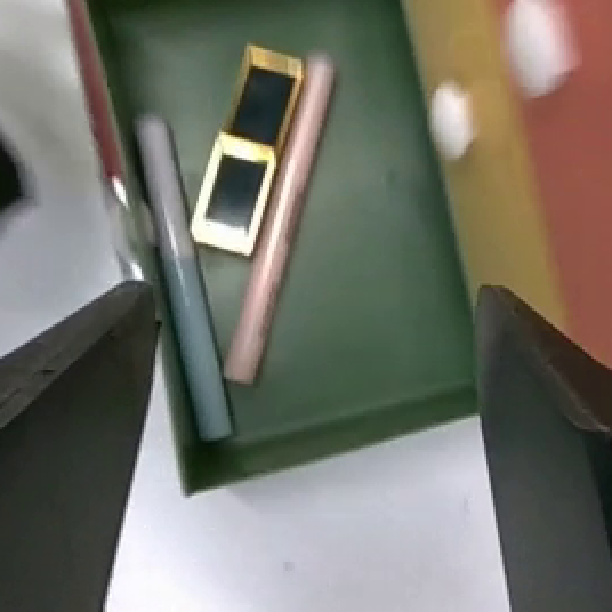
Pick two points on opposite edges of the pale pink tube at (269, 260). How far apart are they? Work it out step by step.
Physical size ≈ 13.1 cm
Edge pixels: (237, 382), (324, 58)
Size in the image = √((324 - 237)² + (382 - 58)²) = 335 px
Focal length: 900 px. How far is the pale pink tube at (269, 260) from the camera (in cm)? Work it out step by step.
Depth = focal length × physical size / size in the image = 900 × 13.1 / 335 = 35.2 cm
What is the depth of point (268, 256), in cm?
35.1
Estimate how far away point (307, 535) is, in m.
0.34
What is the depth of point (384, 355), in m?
0.36
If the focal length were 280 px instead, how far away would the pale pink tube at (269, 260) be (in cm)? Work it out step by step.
Depth = focal length × physical size / size in the image = 280 × 13.1 / 335 = 10.9 cm
